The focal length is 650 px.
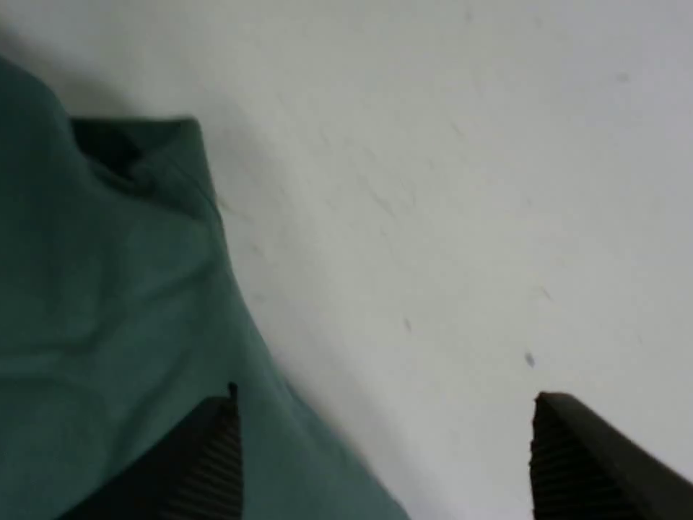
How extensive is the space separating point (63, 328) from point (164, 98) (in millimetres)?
77

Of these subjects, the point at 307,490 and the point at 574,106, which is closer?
the point at 307,490

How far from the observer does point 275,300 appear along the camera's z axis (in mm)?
208

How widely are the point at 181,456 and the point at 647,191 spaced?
0.225m

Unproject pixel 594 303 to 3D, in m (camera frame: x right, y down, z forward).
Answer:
(0.093, 0.016, 0.242)

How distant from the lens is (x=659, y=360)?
24.7 cm

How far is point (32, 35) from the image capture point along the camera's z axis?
0.201 meters

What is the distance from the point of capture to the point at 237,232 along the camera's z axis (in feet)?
0.684

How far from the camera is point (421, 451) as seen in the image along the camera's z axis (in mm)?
214

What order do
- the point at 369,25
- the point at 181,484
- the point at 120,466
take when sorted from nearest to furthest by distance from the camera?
1. the point at 181,484
2. the point at 120,466
3. the point at 369,25

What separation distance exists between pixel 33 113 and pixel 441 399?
15.3 cm

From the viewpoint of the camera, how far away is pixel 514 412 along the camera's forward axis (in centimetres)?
22.6

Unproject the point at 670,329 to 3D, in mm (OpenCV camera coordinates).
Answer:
(125, 27, 250)

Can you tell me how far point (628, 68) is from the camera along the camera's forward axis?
0.871ft

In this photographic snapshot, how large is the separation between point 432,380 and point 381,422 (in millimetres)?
23

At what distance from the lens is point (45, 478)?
180 millimetres

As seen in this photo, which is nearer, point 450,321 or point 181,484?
point 181,484

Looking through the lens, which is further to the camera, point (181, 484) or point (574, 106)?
point (574, 106)

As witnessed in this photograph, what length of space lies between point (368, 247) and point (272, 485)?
8.1cm

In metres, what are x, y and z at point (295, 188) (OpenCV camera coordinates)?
(-0.017, -0.023, 0.216)

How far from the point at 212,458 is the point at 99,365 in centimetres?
10.4

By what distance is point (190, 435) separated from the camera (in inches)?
3.84

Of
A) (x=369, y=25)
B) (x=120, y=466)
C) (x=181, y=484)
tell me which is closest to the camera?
(x=181, y=484)
